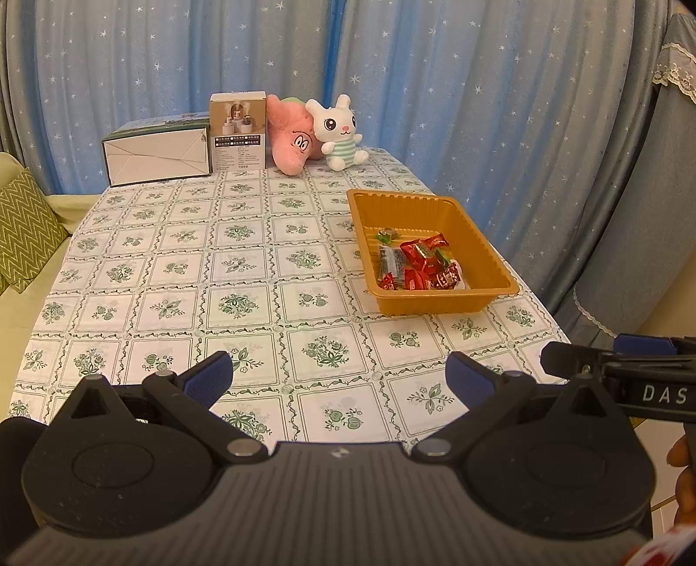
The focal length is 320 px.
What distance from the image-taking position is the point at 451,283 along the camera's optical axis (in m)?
0.47

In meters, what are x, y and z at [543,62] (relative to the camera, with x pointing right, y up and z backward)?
(0.705, 0.736, -0.771)

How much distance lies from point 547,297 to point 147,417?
1.66 meters

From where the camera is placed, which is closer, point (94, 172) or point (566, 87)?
point (566, 87)

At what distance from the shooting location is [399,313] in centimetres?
43.0

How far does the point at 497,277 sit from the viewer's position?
1.436 ft

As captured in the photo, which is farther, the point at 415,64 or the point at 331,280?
the point at 415,64

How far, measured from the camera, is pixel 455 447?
59 mm

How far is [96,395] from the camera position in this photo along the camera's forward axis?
7.1 cm

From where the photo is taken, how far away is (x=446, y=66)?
2.769 ft

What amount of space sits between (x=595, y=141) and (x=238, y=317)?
1299 mm

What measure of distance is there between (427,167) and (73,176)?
147.9 cm

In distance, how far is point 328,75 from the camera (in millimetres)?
831

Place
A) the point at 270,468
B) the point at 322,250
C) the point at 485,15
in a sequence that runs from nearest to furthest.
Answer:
the point at 270,468 → the point at 322,250 → the point at 485,15

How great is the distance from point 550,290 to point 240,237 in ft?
4.67

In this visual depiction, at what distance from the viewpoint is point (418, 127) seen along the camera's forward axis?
3.260 feet

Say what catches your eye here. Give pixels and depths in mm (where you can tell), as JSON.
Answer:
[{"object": "pink plush", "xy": [292, 135], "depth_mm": 741}, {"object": "taller carton", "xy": [238, 131], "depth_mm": 693}, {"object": "low white box", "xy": [157, 155], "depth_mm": 647}, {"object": "table", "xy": [131, 270], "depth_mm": 448}, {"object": "green zigzag cushion", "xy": [26, 231]}, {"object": "blue star-patterned curtain", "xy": [435, 87], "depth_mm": 893}]

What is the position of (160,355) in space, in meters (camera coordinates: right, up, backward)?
(-0.216, -0.097, -0.343)
